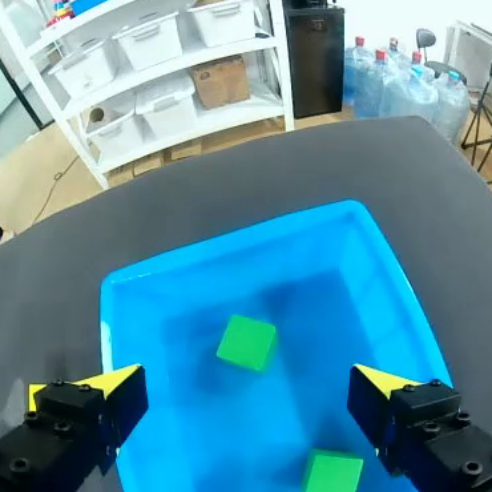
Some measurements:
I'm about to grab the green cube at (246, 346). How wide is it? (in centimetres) about 3.1 cm
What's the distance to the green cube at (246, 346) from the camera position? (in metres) about 0.165 m
